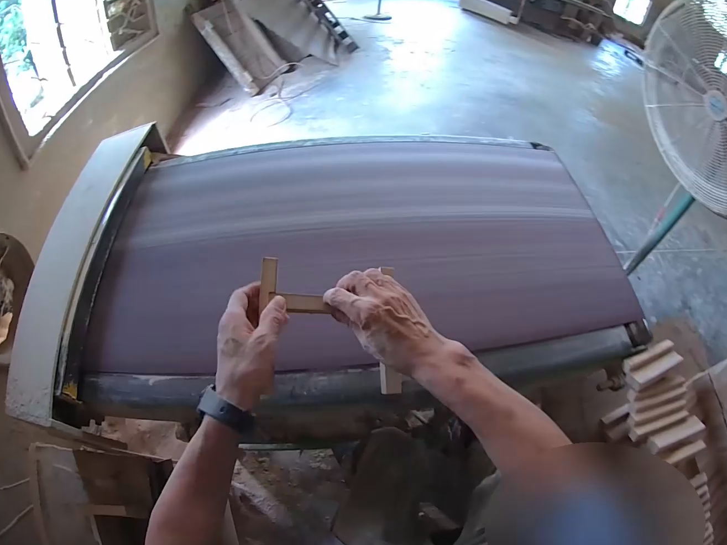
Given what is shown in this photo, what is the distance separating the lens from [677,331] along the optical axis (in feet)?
1.90

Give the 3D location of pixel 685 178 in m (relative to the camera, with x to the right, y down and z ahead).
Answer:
(0.800, -0.254, 0.542)

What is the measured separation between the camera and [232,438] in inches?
10.90

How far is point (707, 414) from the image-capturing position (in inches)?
17.02

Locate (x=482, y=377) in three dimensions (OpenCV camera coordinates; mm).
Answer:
(109, 99, 293)

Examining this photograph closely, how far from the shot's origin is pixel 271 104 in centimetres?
241.9

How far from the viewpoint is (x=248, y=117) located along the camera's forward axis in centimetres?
229.4

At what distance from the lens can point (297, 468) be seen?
100.3cm

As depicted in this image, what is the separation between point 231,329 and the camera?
12.07 inches

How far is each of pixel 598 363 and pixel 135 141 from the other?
3.479ft

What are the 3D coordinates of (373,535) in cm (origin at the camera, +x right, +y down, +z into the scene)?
(-0.2, 39.0, 39.4)

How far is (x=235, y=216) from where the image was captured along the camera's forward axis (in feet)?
1.75

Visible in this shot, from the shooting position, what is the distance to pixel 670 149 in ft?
1.85
